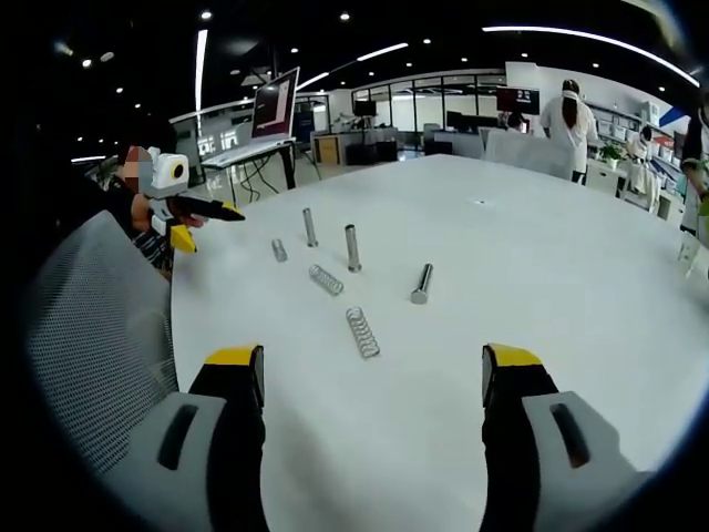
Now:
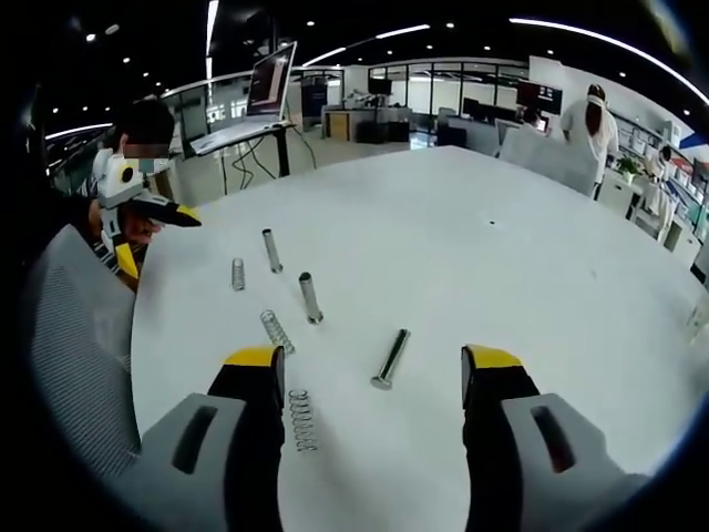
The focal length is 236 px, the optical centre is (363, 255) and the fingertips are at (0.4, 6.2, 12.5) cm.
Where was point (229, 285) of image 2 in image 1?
[272, 258]
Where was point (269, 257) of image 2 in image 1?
[307, 233]
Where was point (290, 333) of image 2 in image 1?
[338, 277]
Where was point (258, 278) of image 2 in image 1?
[297, 252]
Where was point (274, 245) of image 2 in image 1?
[312, 222]
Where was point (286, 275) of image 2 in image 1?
[321, 247]
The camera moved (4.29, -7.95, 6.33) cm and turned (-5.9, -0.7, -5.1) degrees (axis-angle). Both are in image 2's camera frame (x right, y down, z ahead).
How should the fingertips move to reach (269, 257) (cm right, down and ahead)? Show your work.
Same point in image 1: (307, 233)
Lens distortion: small
Without the rotation = (307, 233) rotated by (5.9, 0.7, 5.1) degrees = (312, 203)
Shift in y = 203 - 257 = -54 px
Pixels from centre = 203 - 255 = -52 px
Depth = (focal length × move down - pixels from centre × move ahead) / shift = (236 × (-7.95) - (-52) × 6.33) / (-54) = (-1876.2 - (-329.16)) / (-54) = -1547.04 / (-54) = 28.6 cm
Right of the camera ≈ -12.0 cm
Down from the camera ≈ 0.2 cm
Offset = (right, down, depth) - fingertips = (-12.0, 0.2, 28.6) - (0.4, 6.2, 12.5) = (-12.4, -6.0, 16.1) cm
Between the fingers? no
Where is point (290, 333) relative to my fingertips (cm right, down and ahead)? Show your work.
Same point in image 1: (338, 277)
Lens distortion: small
Without the rotation = (338, 277) rotated by (5.9, 0.7, 5.1) degrees = (340, 250)
Shift in y = 250 - 333 = -83 px
Pixels from centre = 250 - 255 = -5 px
Depth = (focal length × move down - pixels from centre × move ahead) / shift = (236 × (-7.95) - (-5) × 6.33) / (-83) = (-1876.2 - (-31.65)) / (-83) = -1844.55 / (-83) = 22.2 cm
Right of the camera ≈ -7.4 cm
Down from the camera ≈ 7.9 cm
Offset = (right, down, depth) - fingertips = (-7.4, 7.9, 22.2) - (0.4, 6.2, 12.5) = (-7.8, 1.7, 9.7) cm
Between the fingers? no
